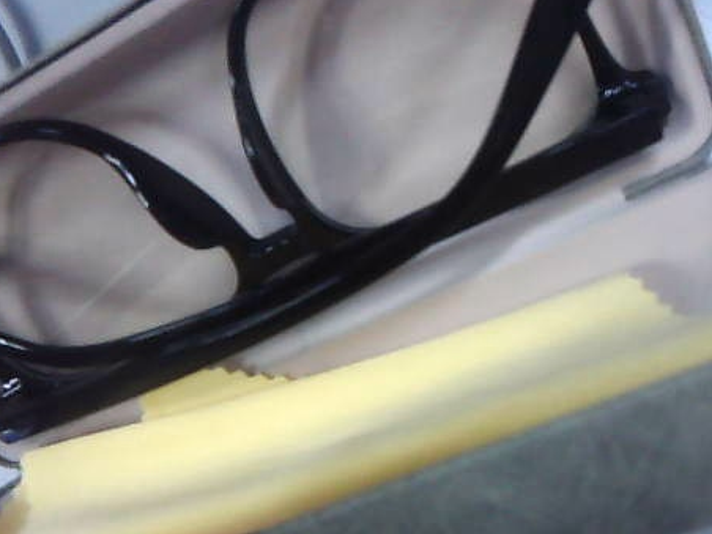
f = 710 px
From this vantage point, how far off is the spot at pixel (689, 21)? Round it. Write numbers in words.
Twelve centimetres
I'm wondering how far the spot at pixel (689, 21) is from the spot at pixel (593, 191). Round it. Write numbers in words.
Three centimetres
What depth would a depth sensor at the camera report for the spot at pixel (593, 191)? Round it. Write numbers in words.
Thirteen centimetres
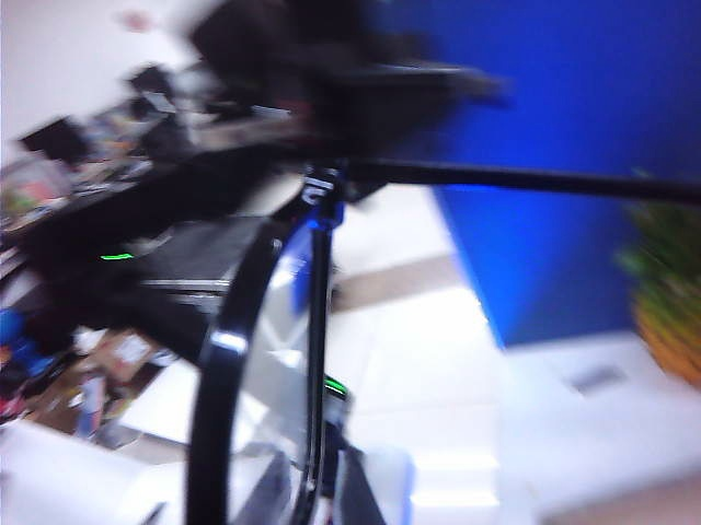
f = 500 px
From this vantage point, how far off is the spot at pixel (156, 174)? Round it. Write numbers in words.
Thirty-eight centimetres
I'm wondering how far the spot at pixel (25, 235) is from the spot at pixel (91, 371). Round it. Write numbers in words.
Two hundred three centimetres
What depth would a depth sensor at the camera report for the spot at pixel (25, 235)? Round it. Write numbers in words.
Forty-six centimetres
